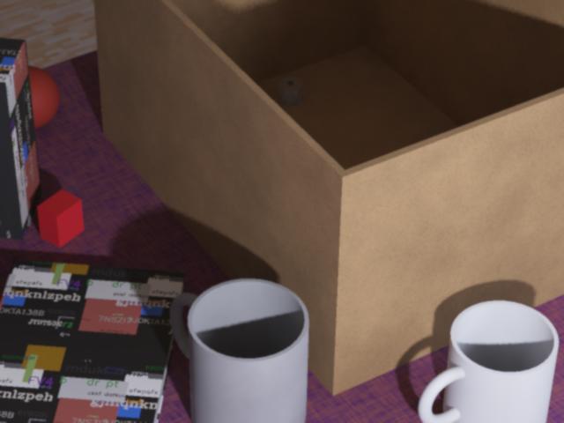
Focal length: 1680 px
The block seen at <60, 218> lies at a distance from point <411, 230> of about 1 ft.
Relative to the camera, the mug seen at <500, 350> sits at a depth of 4 ft.
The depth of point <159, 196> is 5 ft.
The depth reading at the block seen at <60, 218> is 5 ft.
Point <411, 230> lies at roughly 4 ft from the camera.
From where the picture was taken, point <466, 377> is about 4 ft away.
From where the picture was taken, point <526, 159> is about 4 ft away.
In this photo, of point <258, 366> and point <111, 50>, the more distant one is point <111, 50>.
